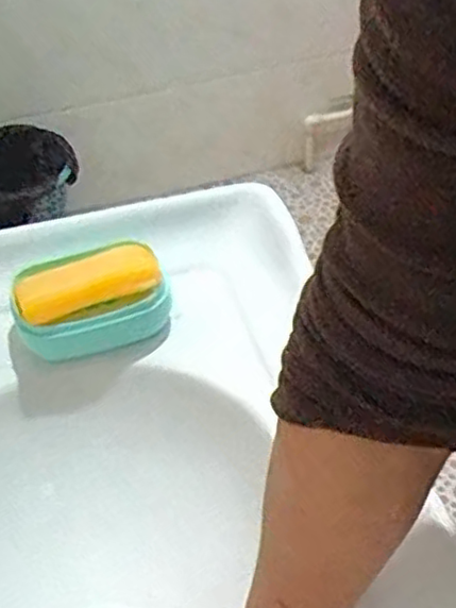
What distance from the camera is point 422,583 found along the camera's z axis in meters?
0.391

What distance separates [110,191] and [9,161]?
603 mm

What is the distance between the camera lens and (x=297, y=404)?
30.1 cm

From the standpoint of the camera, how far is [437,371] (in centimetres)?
26.5

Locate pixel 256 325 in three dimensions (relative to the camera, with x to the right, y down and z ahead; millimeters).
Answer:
(24, 20, 594)

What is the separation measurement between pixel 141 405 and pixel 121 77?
4.825ft

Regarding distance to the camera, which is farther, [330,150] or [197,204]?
[330,150]

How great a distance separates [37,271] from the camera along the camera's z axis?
1.812ft

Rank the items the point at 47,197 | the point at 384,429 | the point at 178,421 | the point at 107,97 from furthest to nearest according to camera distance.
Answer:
the point at 107,97, the point at 47,197, the point at 178,421, the point at 384,429

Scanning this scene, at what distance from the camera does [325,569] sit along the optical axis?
0.338m

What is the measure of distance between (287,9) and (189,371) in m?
1.769

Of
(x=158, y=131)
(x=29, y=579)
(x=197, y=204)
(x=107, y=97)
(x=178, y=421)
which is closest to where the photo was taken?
(x=29, y=579)

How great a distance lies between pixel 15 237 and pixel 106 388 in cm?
15.2

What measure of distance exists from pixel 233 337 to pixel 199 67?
1.588 metres

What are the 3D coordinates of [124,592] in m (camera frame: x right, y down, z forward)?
(-0.079, 0.222, 0.522)

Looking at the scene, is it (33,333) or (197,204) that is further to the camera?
(197,204)

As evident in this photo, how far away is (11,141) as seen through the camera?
154.3cm

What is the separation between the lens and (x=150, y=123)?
2.060 m

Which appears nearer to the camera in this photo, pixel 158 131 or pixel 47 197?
pixel 47 197

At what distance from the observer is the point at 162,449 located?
22.04 inches

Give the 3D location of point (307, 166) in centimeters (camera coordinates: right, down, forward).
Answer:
(21.4, -36.3, 199.1)

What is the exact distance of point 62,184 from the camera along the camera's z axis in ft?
5.327

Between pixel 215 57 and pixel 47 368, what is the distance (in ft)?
5.446
